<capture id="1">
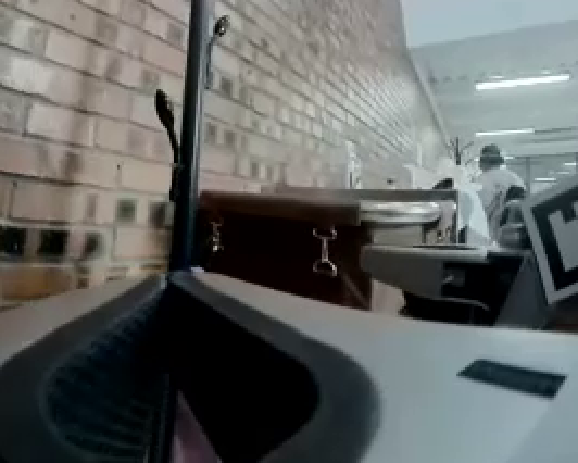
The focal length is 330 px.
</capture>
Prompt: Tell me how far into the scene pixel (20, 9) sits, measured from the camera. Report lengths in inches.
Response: 11.2in.

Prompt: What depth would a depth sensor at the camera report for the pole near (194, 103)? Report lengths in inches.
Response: 13.2in.

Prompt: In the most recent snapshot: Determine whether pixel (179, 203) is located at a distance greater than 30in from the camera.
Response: Nope.

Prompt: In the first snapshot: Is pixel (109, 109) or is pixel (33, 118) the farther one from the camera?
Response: Pixel (109, 109).

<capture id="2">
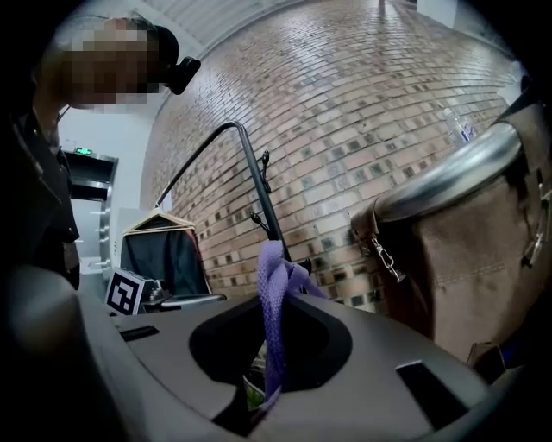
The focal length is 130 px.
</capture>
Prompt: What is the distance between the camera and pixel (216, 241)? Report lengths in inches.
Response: 28.0in.

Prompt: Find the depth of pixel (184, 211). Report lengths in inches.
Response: 34.8in.

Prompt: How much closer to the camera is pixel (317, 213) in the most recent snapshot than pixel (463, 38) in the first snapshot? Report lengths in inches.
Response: 98.9in.

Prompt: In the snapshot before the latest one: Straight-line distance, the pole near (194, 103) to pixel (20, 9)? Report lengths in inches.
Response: 12.6in.

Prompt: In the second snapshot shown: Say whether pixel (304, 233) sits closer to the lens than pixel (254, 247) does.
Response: Yep.

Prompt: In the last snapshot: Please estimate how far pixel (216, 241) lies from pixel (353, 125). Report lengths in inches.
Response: 35.1in.

